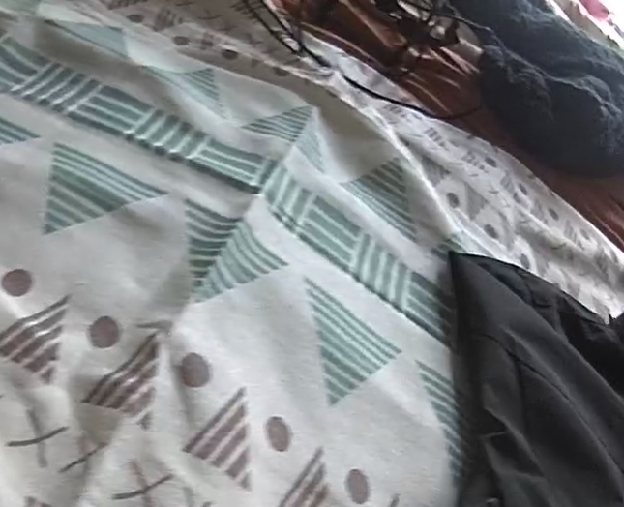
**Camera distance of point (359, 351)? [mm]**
roughly 313 mm

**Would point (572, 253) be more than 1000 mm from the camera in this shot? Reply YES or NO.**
NO

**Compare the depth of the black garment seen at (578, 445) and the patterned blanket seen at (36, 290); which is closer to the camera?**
the patterned blanket

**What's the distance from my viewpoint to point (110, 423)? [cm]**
roughly 20.0 cm

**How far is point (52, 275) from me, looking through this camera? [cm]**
roughly 24.4 cm

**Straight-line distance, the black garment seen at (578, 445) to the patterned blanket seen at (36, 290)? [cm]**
roughly 32.0 cm

